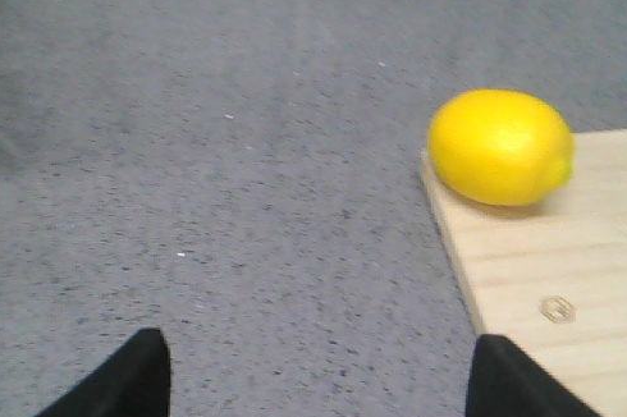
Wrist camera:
Right now, the pale wooden board at (605,299) is 26.5 cm from the gripper tips.
